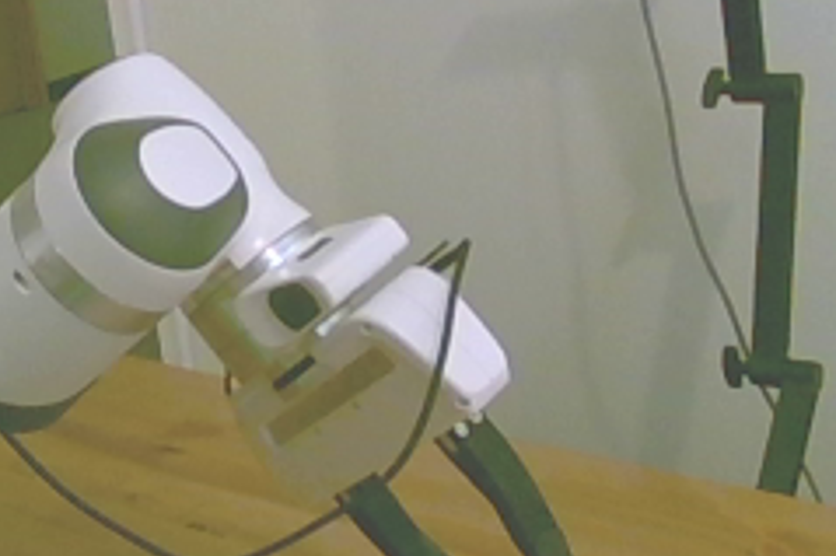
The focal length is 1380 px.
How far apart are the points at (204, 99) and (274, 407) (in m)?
0.175
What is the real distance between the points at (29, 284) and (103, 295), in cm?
3.6
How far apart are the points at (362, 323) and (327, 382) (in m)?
0.074
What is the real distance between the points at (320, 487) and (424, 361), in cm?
15.8
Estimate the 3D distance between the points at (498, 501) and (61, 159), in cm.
27.0
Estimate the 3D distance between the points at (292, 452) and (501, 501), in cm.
14.0
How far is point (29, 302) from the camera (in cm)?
64.5
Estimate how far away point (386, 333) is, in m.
0.649
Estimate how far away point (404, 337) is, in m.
0.645
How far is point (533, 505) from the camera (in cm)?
67.9
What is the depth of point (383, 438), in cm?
70.2
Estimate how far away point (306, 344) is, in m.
0.693
